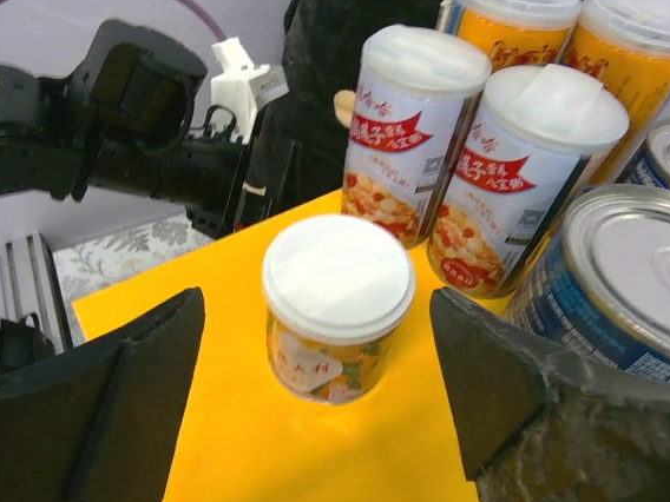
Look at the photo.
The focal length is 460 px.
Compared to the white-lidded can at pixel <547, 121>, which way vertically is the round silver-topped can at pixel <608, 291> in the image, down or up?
down
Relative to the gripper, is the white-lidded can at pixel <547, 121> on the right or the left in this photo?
right
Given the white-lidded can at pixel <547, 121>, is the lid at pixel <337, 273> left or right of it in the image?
left
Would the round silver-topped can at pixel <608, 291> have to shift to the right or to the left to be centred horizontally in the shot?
left
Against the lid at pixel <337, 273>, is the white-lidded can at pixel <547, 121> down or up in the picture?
up
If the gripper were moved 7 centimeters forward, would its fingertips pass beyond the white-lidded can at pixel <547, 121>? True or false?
false
